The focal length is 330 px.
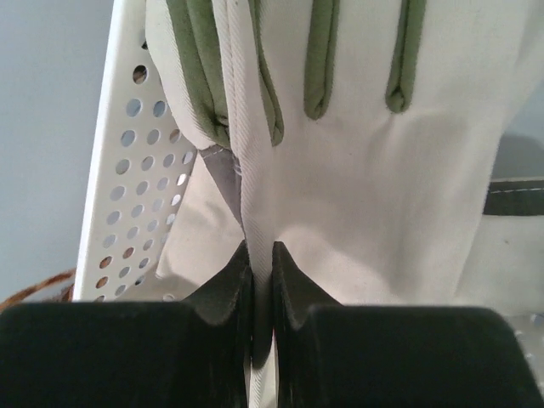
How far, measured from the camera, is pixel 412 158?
0.510 feet

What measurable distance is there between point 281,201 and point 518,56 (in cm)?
11.6

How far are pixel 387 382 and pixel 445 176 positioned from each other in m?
0.143

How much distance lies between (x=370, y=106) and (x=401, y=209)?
0.171ft

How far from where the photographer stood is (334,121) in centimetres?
16.1

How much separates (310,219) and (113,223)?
100 millimetres

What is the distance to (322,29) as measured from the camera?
5.66 inches

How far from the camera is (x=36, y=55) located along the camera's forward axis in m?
0.153

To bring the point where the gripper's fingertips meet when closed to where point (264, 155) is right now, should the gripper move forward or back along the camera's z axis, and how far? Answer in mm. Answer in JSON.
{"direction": "back", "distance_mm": 36}

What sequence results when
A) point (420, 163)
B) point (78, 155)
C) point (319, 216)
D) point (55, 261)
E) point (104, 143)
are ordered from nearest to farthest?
point (104, 143) → point (420, 163) → point (319, 216) → point (78, 155) → point (55, 261)

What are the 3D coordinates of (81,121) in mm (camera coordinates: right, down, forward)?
(-105, -49, 188)

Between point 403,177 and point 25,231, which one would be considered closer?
point 403,177

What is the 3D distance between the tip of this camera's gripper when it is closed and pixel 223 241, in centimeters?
5.7

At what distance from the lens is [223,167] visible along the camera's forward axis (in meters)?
0.128

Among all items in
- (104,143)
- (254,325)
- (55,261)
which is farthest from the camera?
(55,261)

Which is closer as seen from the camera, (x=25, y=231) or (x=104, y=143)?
(x=104, y=143)

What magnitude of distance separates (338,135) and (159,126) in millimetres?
86

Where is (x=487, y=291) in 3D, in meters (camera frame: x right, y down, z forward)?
(0.109, 0.042, 0.162)

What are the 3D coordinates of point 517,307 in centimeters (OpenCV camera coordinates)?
(12.0, 4.8, 15.7)

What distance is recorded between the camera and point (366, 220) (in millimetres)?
172

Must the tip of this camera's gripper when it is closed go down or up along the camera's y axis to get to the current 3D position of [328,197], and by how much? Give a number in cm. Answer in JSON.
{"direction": "up", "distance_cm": 2.4}

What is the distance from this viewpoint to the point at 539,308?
153mm

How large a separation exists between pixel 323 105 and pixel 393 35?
1.62 inches

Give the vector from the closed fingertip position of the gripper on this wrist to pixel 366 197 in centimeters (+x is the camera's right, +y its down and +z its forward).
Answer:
(5.2, -2.3, 2.0)

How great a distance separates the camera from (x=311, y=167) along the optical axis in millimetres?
171

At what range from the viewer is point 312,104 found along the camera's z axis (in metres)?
0.158

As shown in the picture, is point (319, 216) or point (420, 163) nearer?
point (420, 163)
